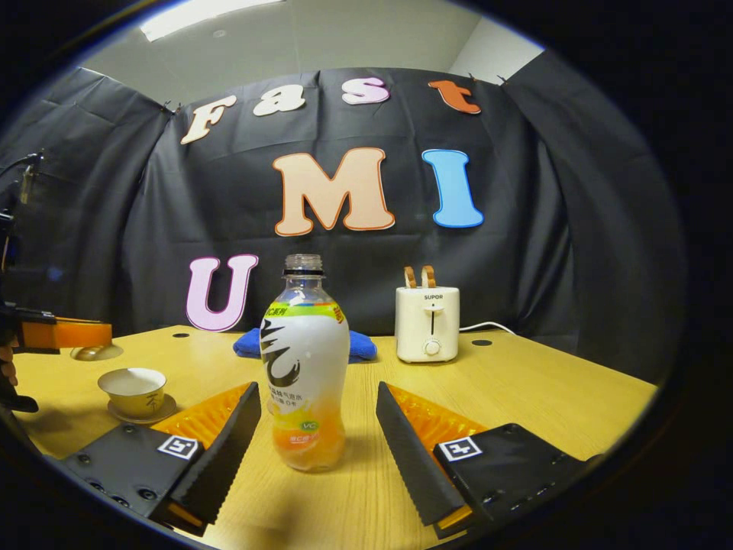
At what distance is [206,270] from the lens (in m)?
0.797

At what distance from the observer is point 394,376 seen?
0.423 metres

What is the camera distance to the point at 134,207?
2.264ft

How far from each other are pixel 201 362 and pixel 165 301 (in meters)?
0.588

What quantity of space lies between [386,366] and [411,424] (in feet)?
1.347

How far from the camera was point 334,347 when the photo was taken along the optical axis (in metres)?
0.154

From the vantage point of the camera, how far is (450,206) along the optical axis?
2.458 feet

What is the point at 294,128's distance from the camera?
74.6 centimetres

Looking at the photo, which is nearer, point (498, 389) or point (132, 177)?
point (498, 389)

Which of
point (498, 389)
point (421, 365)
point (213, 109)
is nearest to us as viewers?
point (498, 389)

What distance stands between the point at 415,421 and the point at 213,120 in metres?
1.348

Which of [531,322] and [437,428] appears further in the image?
[531,322]

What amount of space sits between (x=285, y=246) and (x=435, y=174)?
580mm

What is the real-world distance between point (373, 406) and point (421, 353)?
209 mm

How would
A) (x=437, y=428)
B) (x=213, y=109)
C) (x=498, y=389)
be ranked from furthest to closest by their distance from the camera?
(x=213, y=109) > (x=498, y=389) > (x=437, y=428)

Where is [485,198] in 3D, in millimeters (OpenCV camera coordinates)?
(423, -295, 745)

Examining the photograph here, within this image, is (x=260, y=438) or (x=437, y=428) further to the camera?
(x=260, y=438)

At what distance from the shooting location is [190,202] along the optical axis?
2.604ft

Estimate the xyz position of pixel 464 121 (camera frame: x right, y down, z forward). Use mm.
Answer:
(434, -695, 744)

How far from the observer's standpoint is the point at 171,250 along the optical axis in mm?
776

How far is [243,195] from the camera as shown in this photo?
30.25 inches

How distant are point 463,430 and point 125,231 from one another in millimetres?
1269

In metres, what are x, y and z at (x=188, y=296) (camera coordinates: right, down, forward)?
(-0.693, 0.095, 0.772)
